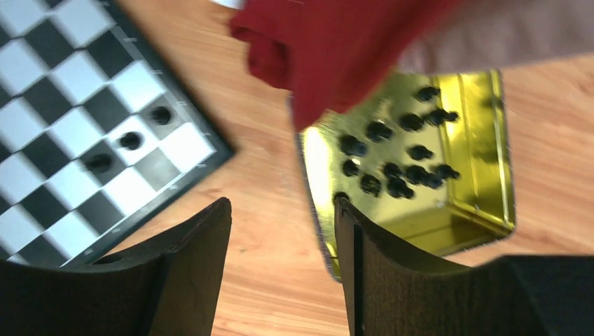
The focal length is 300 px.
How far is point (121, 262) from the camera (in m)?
0.071
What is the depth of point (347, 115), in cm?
28.2
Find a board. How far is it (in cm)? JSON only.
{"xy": [112, 143], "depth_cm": 25.2}
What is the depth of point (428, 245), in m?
0.279
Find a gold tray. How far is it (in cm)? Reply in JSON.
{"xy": [457, 217], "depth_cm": 30.6}
